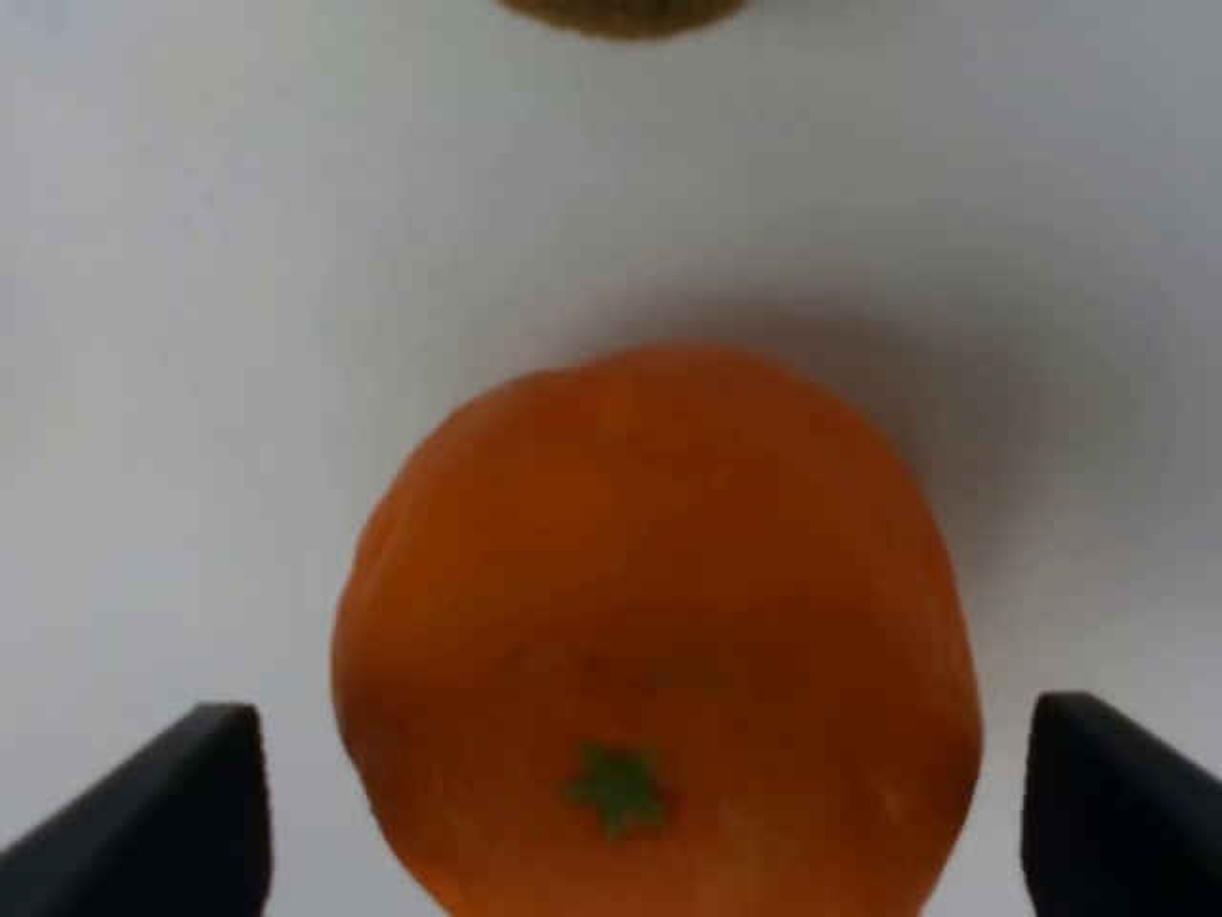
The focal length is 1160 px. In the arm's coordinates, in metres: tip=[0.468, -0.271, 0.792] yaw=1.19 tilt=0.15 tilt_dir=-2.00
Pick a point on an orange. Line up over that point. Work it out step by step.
Orange: pixel (659, 633)
Going straight down, the gripper lands at: (640, 751)
Gap right in the image ≈ 0.001 m
Gap up in the image ≈ 0.012 m
Image right, in the arm's axes = (cos(yaw), sin(yaw)) = (cos(1.19), sin(1.19)) = (0.372, 0.928)
Image up, in the arm's axes = (-sin(yaw), cos(yaw)) = (-0.928, 0.372)
Move = gap right × image right + gap up × image up = 0.001 × (0.372, 0.928) + 0.012 × (-0.928, 0.372) = (-0.011, 0.005) m
Goal = tip + move = (0.468, -0.271) + (-0.011, 0.005) = (0.457, -0.266) m
Distance to move = √((-0.011)² + 0.005²) = 0.012 m
Lined up before the move (within 0.02 m)? 0.012 < 0.02, so yes
